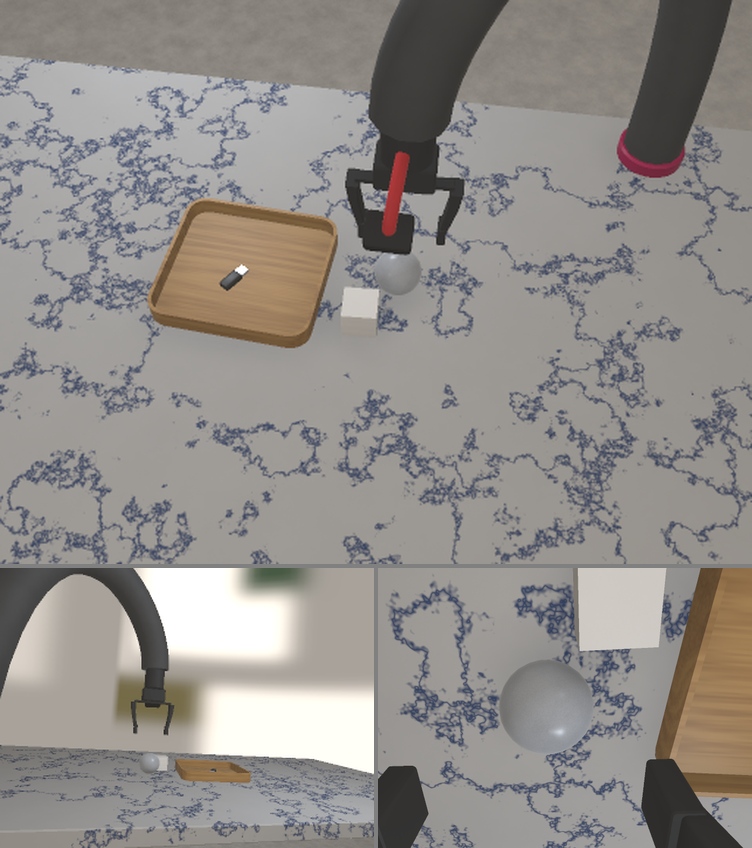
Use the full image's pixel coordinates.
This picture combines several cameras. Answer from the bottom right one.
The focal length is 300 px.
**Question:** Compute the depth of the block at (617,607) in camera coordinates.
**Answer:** around 5.8in

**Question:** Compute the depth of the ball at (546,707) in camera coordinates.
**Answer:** around 6.1in

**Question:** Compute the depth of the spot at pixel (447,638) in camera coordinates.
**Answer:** around 7.6in

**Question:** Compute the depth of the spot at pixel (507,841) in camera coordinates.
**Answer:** around 10.8in

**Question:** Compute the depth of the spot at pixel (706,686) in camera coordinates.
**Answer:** around 8.2in

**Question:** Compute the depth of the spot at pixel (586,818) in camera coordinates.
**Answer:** around 10.4in

